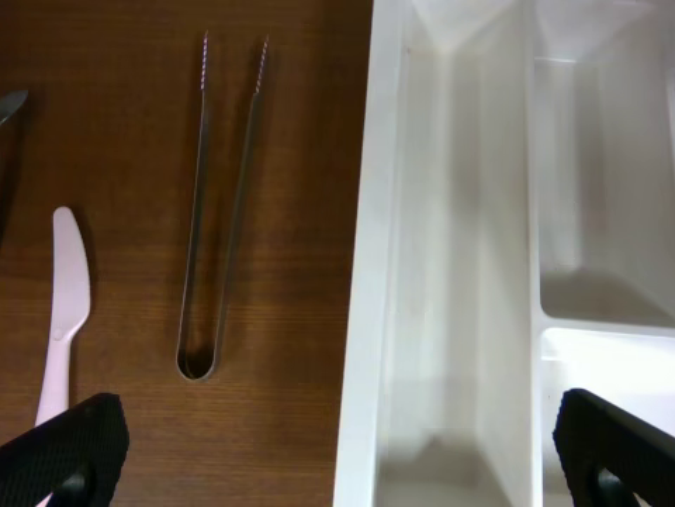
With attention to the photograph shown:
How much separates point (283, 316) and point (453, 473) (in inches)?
5.10

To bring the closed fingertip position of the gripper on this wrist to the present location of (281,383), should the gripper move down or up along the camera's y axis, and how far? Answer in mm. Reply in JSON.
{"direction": "down", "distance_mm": 41}

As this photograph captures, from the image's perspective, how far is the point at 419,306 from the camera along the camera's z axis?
0.274 m

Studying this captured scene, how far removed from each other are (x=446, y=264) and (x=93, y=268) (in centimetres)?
21.6

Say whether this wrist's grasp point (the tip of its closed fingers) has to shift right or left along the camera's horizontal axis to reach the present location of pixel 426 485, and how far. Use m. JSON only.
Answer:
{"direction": "right", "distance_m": 0.048}

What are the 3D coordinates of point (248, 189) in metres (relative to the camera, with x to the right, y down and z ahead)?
(-0.057, -0.041, 0.293)

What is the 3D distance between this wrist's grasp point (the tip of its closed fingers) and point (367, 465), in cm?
12.3

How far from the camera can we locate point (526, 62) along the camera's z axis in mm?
277

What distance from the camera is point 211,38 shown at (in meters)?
0.322

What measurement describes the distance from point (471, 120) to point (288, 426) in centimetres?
22.6

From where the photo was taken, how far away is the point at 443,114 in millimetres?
308

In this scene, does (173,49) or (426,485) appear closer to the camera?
(426,485)

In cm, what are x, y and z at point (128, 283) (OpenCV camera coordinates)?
(-12.6, 1.8, 27.7)

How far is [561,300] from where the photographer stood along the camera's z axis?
27.6cm

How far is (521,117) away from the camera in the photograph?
0.275 meters

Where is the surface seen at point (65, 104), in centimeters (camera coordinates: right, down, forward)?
(-18.3, -10.0, 30.7)

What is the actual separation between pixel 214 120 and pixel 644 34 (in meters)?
0.282

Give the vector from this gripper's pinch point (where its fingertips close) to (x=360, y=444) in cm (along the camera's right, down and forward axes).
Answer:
(1.0, 5.2, 10.9)

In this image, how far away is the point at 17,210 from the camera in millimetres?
288

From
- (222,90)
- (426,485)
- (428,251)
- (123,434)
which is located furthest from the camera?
(222,90)

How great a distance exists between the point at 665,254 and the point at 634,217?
0.034 m

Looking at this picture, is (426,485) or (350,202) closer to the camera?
(426,485)

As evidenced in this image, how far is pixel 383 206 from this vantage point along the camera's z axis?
0.237 metres

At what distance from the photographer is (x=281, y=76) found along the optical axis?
0.314 meters

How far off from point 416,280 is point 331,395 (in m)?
0.084

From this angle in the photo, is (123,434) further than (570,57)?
No

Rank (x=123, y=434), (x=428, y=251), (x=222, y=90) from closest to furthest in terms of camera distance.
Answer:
(x=123, y=434) < (x=428, y=251) < (x=222, y=90)
